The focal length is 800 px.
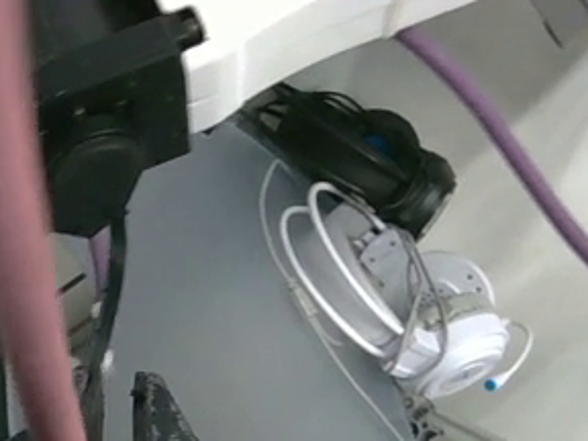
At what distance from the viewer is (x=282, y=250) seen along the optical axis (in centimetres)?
64.9

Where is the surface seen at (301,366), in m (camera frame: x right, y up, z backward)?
(0.004, -0.104, -0.571)

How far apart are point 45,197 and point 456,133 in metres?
0.78

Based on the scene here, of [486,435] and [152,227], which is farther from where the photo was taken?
[486,435]

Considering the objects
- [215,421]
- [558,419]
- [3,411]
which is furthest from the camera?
[558,419]

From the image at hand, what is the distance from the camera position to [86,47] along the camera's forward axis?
0.24 meters

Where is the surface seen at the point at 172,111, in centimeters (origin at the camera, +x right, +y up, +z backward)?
(-4.0, 3.6, -26.6)

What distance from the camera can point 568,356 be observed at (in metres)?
1.55

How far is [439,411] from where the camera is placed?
27.08 inches

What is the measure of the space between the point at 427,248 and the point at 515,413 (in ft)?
2.49

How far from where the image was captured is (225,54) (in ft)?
0.84

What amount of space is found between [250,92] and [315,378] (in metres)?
0.34

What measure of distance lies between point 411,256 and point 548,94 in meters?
0.35

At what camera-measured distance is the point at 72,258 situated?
411 mm

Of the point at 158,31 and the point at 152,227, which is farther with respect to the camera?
the point at 152,227

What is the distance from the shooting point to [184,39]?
25.0 centimetres

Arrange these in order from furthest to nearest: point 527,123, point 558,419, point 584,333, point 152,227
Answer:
point 558,419
point 584,333
point 527,123
point 152,227

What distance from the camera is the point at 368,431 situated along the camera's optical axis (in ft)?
1.98

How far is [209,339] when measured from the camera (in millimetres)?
487

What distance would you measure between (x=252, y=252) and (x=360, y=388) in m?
0.14

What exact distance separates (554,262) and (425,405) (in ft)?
2.14

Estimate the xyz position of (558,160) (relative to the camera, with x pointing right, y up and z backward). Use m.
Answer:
(0.324, 0.072, -1.079)

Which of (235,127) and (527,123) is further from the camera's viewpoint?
(527,123)
